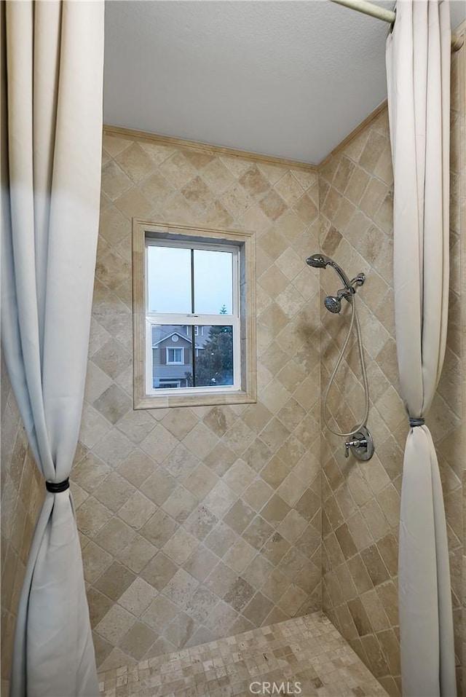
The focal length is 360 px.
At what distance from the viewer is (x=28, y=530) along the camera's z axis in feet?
3.95

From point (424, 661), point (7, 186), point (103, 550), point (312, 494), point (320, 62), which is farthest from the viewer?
point (312, 494)

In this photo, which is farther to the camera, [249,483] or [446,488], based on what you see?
[249,483]

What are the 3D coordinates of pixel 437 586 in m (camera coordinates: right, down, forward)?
(0.61, 0.71, 1.07)

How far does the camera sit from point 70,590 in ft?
2.77

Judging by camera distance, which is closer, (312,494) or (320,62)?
(320,62)

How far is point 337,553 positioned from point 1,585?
4.88 ft

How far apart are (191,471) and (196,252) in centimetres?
112

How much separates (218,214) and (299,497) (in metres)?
1.53

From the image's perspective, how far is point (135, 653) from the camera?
5.28ft

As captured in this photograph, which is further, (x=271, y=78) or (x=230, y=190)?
(x=230, y=190)

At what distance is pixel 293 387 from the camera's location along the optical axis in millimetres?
1896

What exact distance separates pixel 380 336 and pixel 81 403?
1207 mm

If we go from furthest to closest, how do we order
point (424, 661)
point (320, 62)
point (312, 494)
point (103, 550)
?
point (312, 494), point (103, 550), point (320, 62), point (424, 661)

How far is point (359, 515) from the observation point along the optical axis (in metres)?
1.65

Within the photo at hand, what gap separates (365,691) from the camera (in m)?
1.47

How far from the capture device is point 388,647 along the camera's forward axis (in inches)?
57.9

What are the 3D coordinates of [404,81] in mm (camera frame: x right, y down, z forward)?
(507, -790, 1054)

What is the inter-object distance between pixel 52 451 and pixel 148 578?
1138 millimetres

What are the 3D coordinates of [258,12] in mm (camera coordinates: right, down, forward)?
(77, -1034, 1096)

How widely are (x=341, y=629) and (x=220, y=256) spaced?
1.99 meters

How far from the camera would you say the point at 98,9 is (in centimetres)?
84

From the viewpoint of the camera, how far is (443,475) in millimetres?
1210
